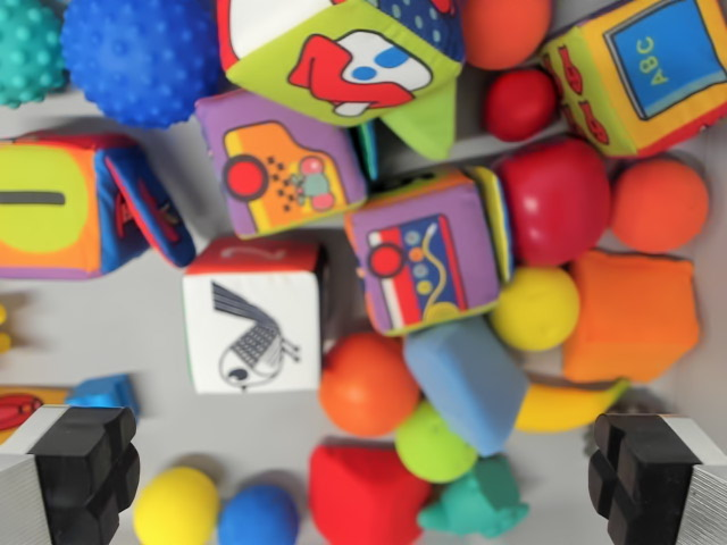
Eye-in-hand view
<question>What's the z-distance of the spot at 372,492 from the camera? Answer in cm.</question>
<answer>Close to 41 cm.</answer>
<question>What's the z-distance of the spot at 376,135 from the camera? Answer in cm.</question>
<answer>Close to 39 cm.</answer>
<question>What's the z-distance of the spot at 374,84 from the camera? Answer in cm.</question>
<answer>Close to 26 cm.</answer>
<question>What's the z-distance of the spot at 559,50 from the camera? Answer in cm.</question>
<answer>Close to 34 cm.</answer>
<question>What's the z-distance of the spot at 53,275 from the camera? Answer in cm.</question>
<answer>Close to 34 cm.</answer>
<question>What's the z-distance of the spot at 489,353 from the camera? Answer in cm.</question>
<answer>Close to 36 cm.</answer>
